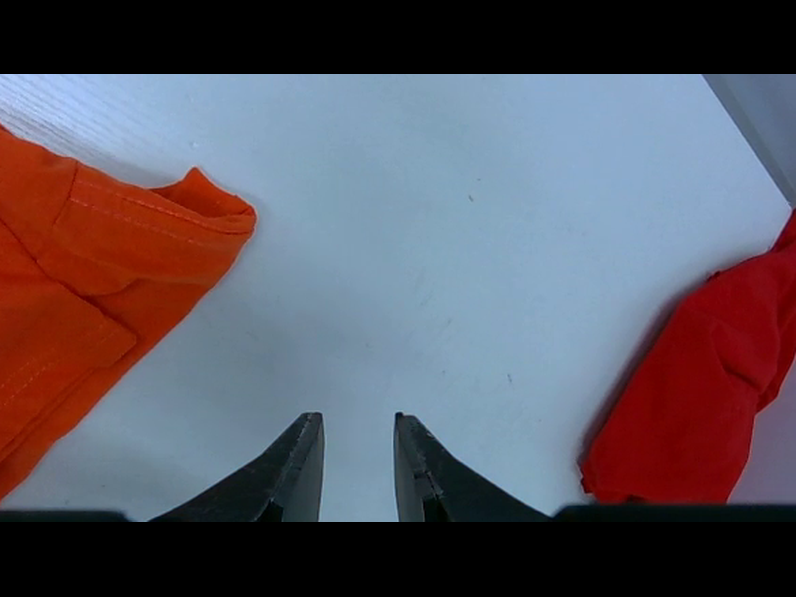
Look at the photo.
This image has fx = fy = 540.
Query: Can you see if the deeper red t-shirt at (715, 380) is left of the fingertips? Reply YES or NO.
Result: NO
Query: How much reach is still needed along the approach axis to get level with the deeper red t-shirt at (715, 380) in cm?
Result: 14.4
